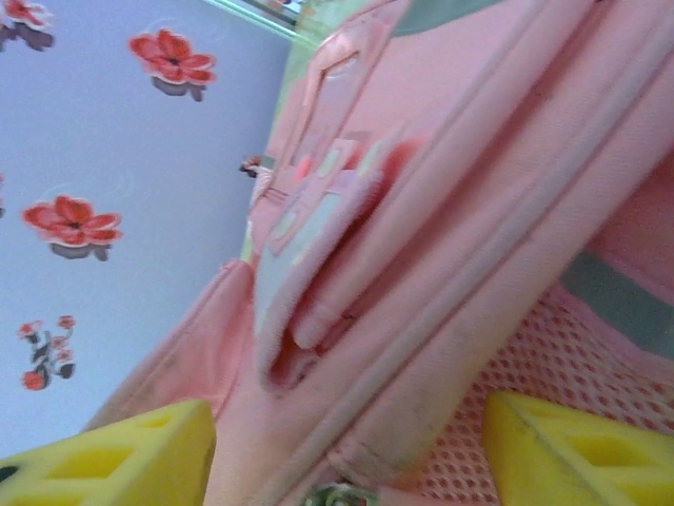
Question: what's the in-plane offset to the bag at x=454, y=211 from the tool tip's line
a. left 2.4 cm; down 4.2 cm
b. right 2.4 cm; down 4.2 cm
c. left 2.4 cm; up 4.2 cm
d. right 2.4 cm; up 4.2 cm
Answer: d

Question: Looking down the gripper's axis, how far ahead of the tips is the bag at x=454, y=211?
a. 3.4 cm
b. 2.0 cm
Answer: b

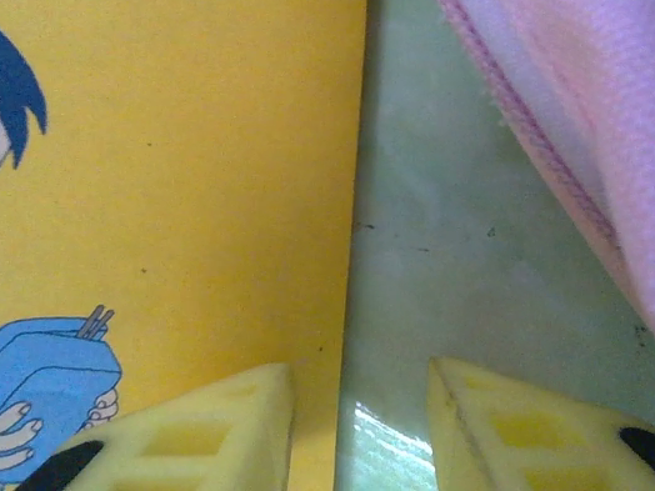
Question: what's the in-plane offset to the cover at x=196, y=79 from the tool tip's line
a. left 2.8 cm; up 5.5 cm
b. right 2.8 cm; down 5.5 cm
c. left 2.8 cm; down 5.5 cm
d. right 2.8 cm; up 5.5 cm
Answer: a

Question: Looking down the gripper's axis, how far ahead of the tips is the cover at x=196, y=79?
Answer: 1.4 cm

